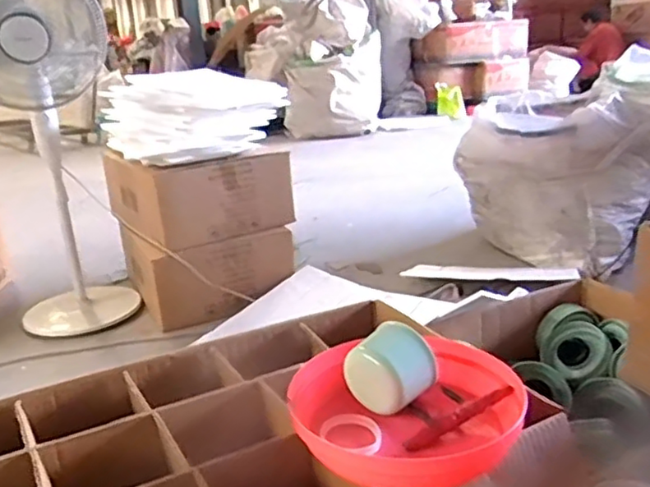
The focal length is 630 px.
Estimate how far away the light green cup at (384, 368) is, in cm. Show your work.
Edges: (355, 399), (425, 339)
Real size ≈ 9.8 cm
Size in pixels = √((425 − 355)² + (399 − 339)²) = 92 px
Depth = focal length × real size ÷ size in pixels = 630 × 9.8 ÷ 92 = 67.1 cm
